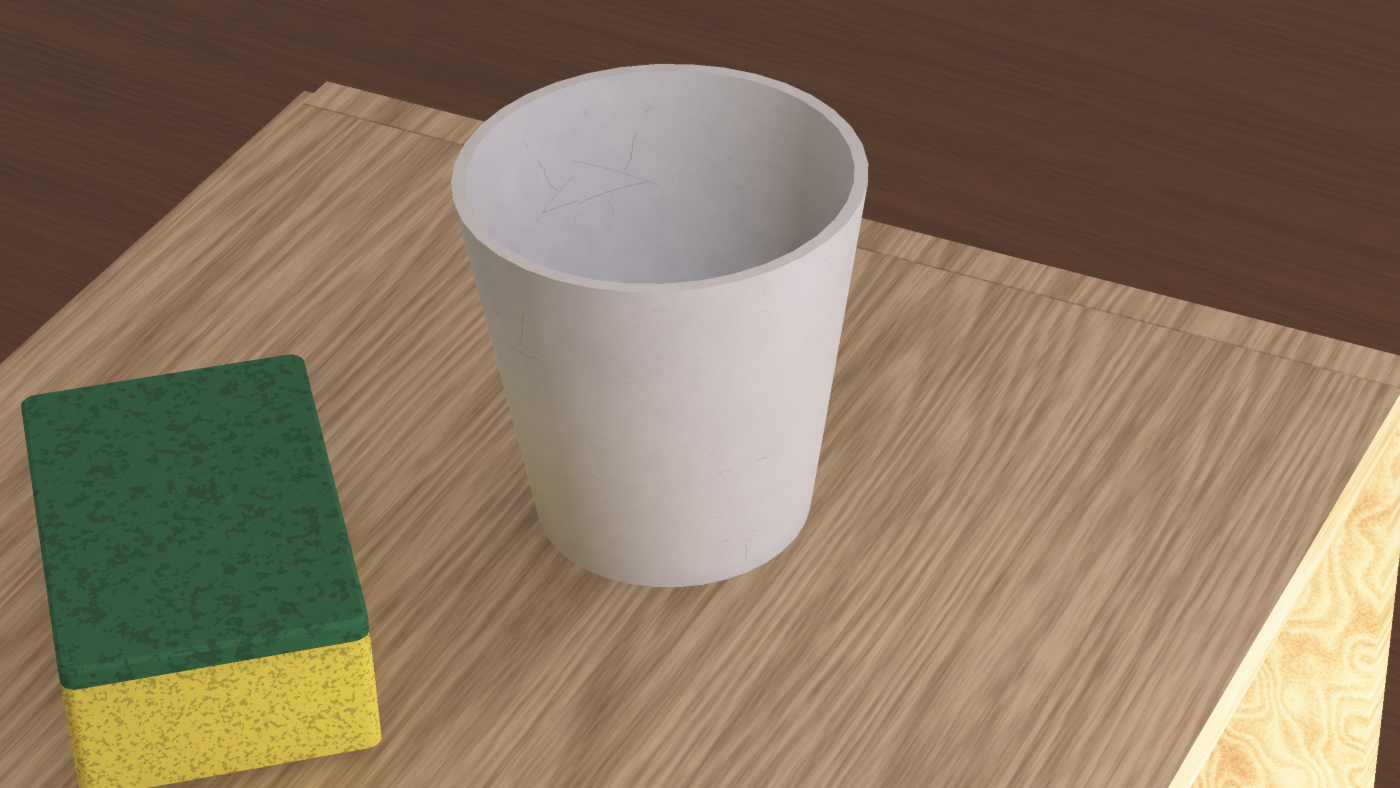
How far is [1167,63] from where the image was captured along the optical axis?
219.9 centimetres

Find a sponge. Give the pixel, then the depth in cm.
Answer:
(198,575), 75.2 cm

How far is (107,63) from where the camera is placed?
2237 millimetres

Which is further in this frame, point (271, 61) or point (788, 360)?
point (271, 61)

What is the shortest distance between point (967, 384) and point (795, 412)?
0.09m

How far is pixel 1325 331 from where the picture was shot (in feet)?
6.46

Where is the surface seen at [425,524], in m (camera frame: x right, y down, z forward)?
(-0.063, 0.030, 0.823)

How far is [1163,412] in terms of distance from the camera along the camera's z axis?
84.9 centimetres

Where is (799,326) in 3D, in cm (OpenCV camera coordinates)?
(2.1, -1.4, 76.1)

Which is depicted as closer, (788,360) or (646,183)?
(788,360)

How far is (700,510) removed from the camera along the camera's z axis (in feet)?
2.58

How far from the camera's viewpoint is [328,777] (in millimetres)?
755

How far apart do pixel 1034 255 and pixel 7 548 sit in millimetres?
1270

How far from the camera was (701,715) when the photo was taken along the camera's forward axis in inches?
30.21

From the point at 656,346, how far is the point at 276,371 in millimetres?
106

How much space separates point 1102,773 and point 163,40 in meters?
1.60

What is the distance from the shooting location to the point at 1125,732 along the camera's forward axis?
75.9cm

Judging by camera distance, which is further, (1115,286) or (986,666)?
(1115,286)
